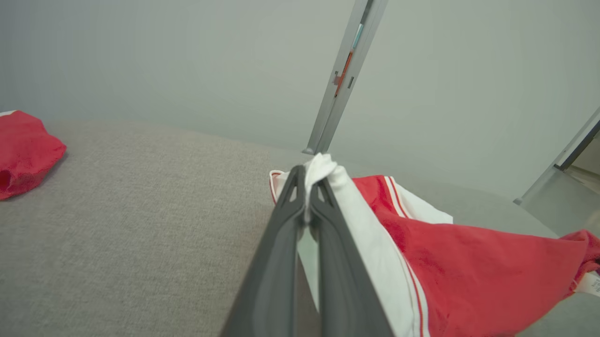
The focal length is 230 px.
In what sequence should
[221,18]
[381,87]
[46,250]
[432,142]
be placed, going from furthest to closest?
[432,142]
[381,87]
[221,18]
[46,250]

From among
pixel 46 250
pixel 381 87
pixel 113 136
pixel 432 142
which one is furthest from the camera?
pixel 432 142

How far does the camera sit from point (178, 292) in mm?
183

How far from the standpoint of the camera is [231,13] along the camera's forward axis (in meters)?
0.562

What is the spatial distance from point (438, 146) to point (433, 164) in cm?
7.7

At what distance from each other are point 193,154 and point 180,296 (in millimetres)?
215

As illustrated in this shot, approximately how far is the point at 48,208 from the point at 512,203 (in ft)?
2.882

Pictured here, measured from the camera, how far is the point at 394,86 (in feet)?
2.296

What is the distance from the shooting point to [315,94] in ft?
2.258

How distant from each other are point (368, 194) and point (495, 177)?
93.5 cm

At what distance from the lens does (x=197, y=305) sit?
0.180m

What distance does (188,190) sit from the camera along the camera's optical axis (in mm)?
279

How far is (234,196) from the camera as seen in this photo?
291 mm

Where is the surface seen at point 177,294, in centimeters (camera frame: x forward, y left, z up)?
(18.2, 9.9, -10.9)

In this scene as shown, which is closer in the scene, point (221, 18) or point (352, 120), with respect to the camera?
point (221, 18)

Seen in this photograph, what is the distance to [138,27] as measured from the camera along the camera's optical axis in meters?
0.558

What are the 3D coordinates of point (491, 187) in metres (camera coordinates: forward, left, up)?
(0.958, -0.821, -0.114)

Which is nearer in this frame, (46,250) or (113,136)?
(46,250)

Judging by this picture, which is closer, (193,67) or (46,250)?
(46,250)

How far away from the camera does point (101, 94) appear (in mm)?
632

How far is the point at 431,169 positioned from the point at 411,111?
0.911 ft

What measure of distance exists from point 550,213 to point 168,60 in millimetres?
1671

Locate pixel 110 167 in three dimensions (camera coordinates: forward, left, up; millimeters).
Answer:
(278, 234, -8)
